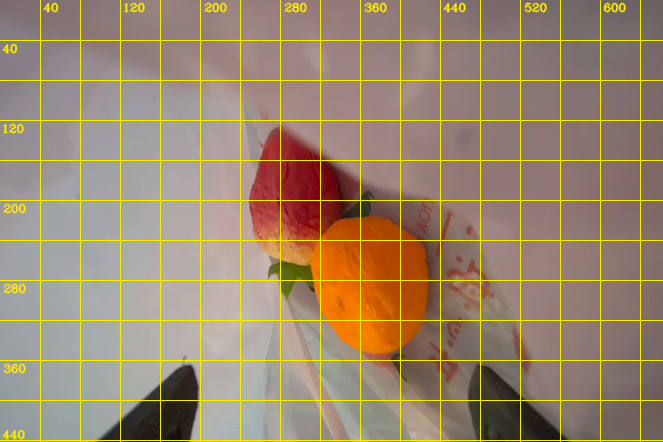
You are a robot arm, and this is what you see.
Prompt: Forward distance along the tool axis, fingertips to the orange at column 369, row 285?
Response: 0.043 m or so.

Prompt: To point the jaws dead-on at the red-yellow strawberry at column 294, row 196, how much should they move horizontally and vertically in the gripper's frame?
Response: 0.017 m left and 0.019 m up, roughly.

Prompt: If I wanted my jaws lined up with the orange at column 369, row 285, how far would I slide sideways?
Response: 0.017 m right, more or less.

